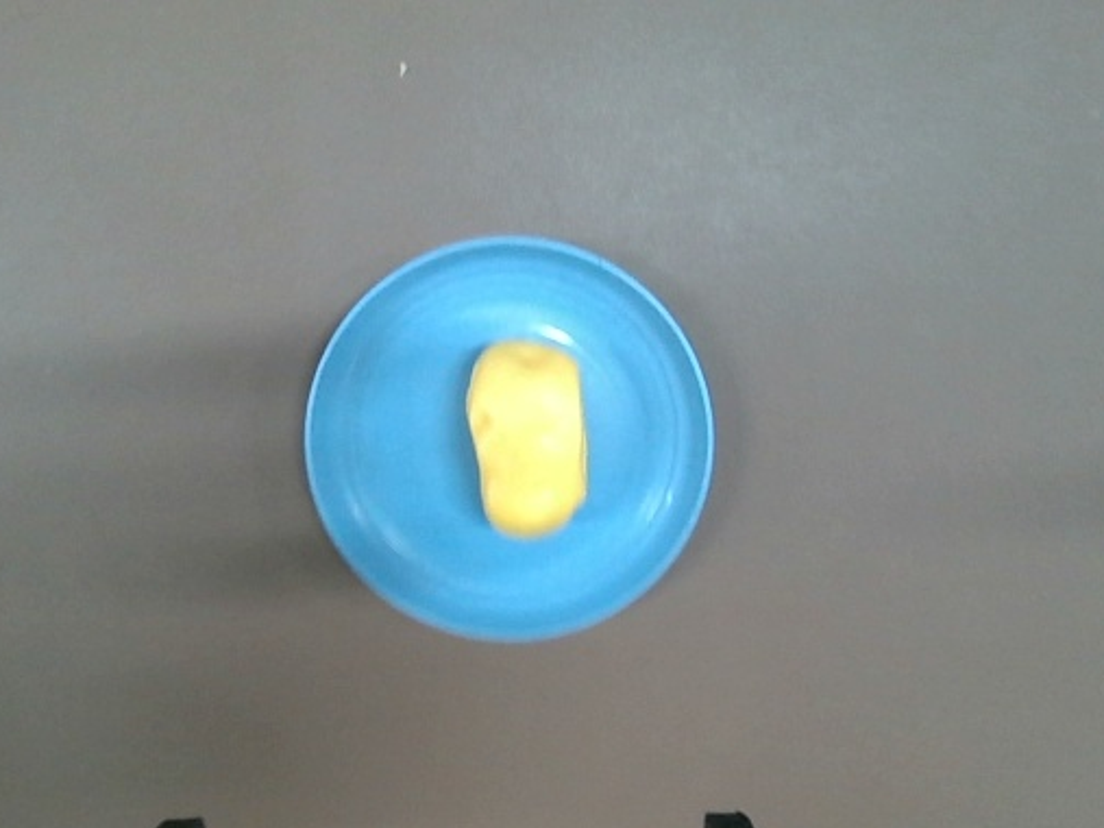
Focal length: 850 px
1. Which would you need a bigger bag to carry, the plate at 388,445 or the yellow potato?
the plate
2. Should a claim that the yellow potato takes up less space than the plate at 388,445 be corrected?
no
